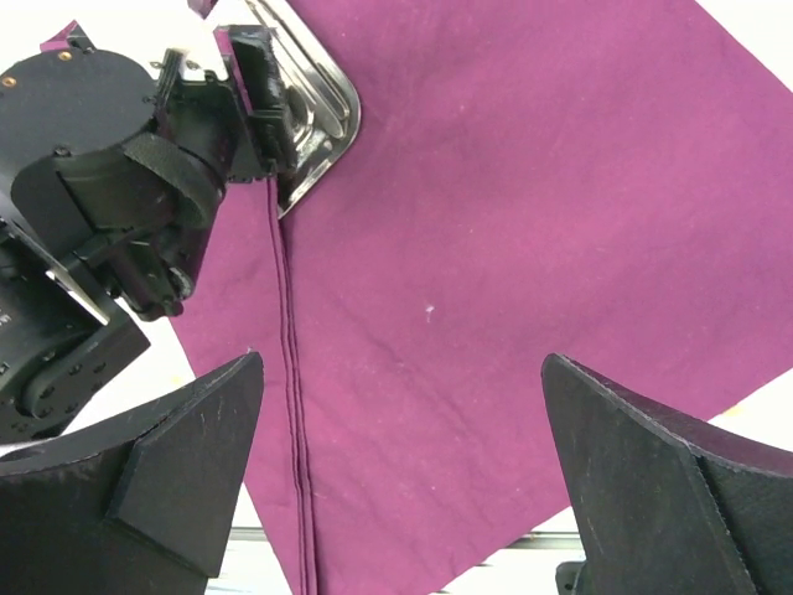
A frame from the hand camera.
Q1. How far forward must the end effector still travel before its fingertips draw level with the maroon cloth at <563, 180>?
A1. 19.7 cm from the fingertips.

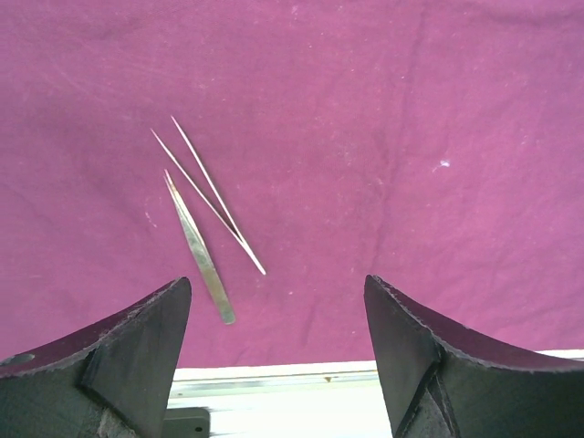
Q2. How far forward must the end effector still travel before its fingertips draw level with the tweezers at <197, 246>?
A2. 8.1 cm from the fingertips.

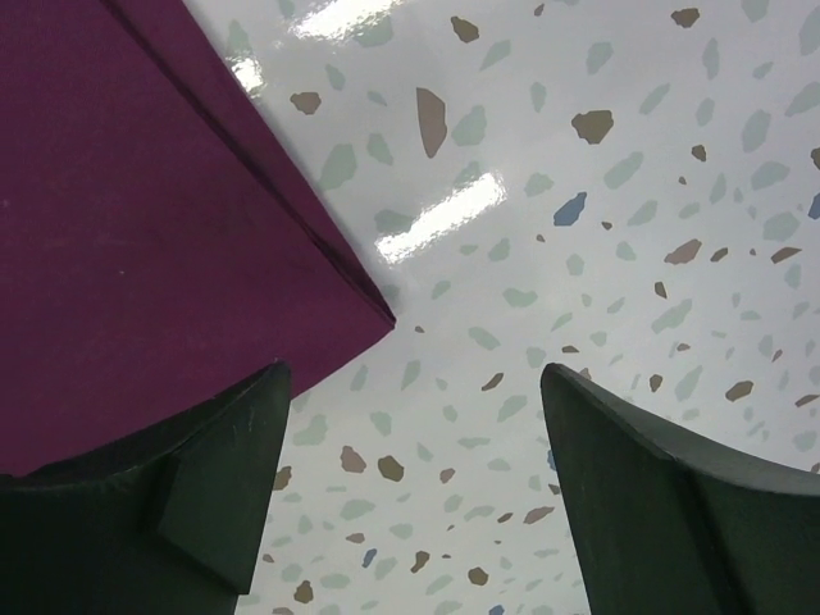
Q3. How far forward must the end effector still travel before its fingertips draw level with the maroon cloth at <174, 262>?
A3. 6.8 cm from the fingertips.

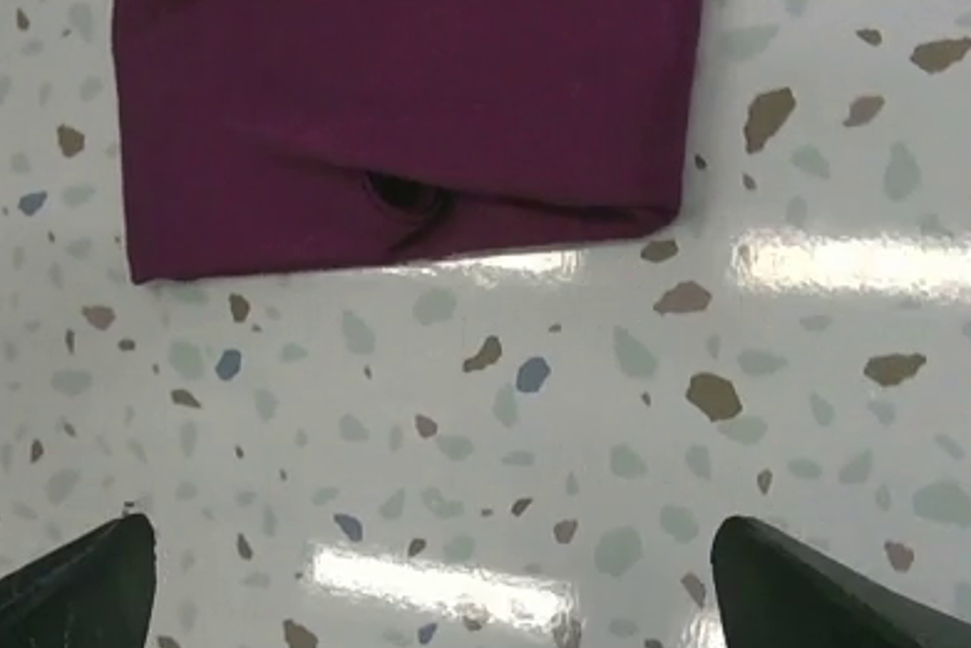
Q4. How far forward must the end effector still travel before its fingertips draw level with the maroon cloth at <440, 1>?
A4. 29.2 cm from the fingertips.

